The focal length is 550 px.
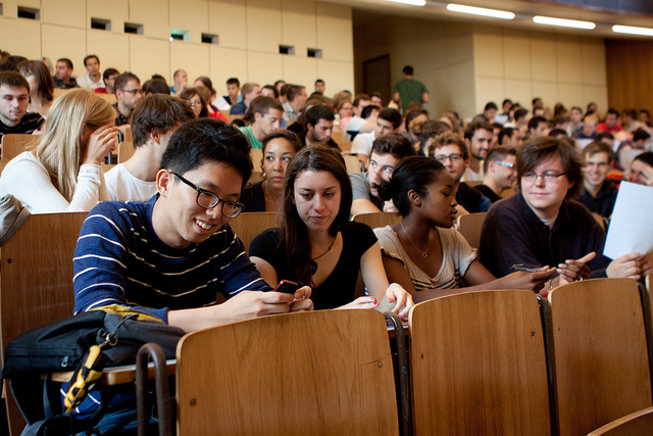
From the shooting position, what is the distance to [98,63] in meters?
7.38

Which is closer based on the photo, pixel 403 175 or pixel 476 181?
pixel 403 175

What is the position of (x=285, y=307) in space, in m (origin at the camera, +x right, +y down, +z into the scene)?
(-0.10, 0.21, 1.29)

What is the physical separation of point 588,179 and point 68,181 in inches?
144

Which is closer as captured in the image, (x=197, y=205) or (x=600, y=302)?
(x=197, y=205)

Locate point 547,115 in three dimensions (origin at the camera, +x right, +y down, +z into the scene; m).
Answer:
(3.92, -1.81, 9.86)

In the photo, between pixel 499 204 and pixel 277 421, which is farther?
pixel 499 204

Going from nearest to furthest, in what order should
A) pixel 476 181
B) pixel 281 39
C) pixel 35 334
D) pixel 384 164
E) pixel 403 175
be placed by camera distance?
pixel 35 334
pixel 403 175
pixel 384 164
pixel 476 181
pixel 281 39

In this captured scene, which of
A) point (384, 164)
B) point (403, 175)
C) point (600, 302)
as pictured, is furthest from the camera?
point (384, 164)

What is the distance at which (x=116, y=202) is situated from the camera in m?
1.43

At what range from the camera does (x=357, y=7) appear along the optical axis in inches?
372

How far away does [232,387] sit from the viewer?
1041mm

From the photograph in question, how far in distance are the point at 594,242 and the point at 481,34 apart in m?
9.16

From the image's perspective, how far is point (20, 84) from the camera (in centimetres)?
344

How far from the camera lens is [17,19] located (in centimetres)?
735

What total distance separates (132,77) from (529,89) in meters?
8.93

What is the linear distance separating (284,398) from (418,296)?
0.91 meters

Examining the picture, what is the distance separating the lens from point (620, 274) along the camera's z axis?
2158mm

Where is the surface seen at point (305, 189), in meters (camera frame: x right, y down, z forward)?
(-0.07, -0.10, 1.93)

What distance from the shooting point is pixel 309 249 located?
195cm

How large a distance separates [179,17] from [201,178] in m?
8.07

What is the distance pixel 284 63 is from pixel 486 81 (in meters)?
4.00

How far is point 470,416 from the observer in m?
1.35
